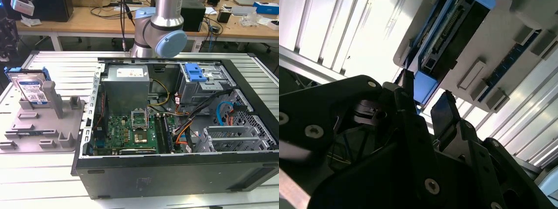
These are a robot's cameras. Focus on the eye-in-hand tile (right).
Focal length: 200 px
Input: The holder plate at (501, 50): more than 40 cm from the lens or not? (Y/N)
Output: N
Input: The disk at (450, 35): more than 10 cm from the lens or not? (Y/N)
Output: Y
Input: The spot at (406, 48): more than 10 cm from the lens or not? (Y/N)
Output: Y
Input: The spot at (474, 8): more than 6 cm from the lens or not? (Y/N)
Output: Y
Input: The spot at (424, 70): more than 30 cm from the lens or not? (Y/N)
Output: N
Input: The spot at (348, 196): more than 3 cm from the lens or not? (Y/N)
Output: Y
